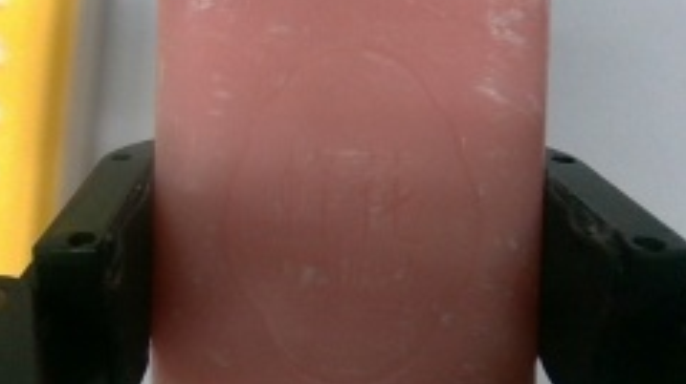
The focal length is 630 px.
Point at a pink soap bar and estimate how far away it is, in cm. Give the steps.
Position in the image: (351, 204)
Endpoints: (155, 203), (540, 214)
Span in pixels = sqrt((540 - 155)^2 + (214 - 203)^2) = 385 px
True span: about 4.8 cm
Depth = focal length * true span / span in pixels = 630 * 4.8 / 385 = 7.9 cm
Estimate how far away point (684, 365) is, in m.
0.07
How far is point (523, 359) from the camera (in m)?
0.08
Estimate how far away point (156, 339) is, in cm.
8.3
